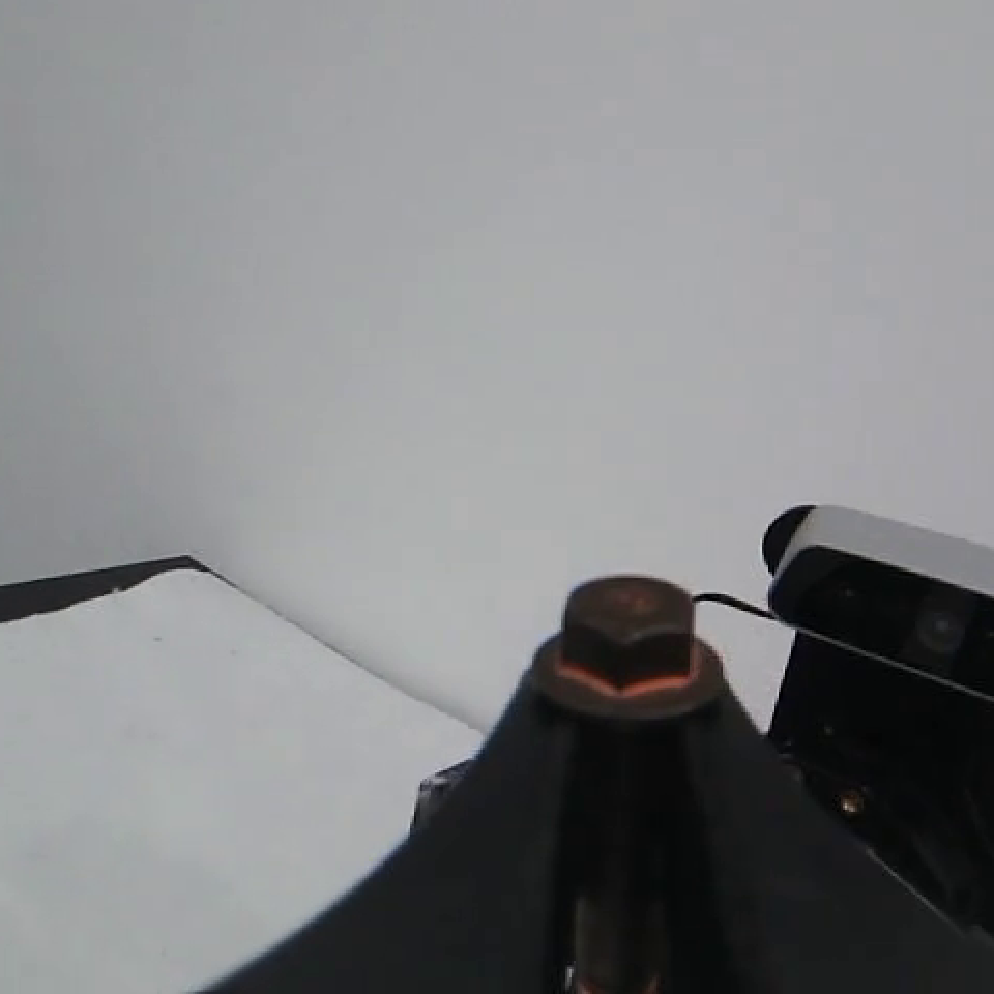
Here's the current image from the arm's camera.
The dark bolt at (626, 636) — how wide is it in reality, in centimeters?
Approx. 1.4 centimeters
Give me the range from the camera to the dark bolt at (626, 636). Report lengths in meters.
Approx. 0.104 meters
